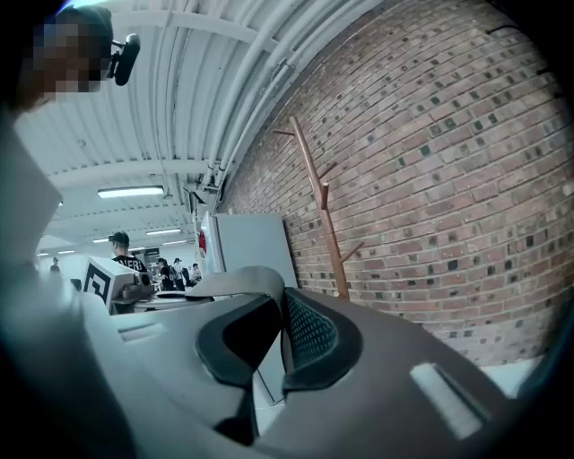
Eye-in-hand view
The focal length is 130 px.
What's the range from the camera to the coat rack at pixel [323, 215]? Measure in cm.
40.9 centimeters

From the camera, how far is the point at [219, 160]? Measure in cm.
169.2 centimeters

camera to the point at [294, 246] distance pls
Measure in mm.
1074 millimeters

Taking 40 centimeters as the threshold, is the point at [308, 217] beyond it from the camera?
yes

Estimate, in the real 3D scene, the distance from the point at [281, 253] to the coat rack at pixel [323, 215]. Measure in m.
0.624 meters

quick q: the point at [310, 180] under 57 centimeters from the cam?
yes

